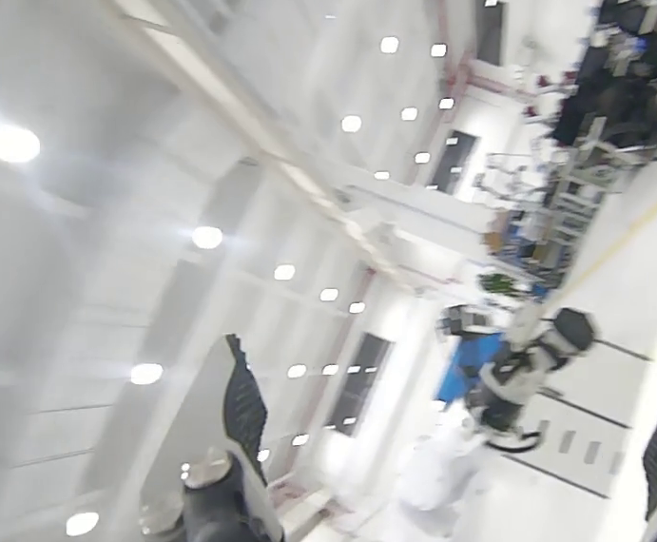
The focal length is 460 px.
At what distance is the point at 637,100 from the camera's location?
3.78 metres

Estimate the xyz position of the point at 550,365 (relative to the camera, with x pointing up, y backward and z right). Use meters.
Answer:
(-0.091, -0.419, 0.219)

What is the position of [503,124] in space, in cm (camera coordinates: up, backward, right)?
(212.3, -616.6, 242.3)

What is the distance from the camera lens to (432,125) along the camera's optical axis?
6.63 metres

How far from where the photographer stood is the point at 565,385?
6.568 feet

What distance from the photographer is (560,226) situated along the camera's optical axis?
560.4cm

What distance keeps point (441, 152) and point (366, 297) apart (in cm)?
234.4

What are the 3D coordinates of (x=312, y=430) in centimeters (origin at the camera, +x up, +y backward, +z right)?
(-218.9, -645.5, -24.1)

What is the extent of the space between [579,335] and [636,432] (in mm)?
336

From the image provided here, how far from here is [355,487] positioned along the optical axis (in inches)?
237.03

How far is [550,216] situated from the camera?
222.34 inches

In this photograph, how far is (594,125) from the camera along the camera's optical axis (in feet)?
13.35

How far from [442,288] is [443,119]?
2466 millimetres

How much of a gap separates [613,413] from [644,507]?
1.74 meters

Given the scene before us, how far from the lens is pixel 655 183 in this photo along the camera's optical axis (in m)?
3.62

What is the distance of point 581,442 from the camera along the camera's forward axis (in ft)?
6.29

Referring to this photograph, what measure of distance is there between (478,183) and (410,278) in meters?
1.63
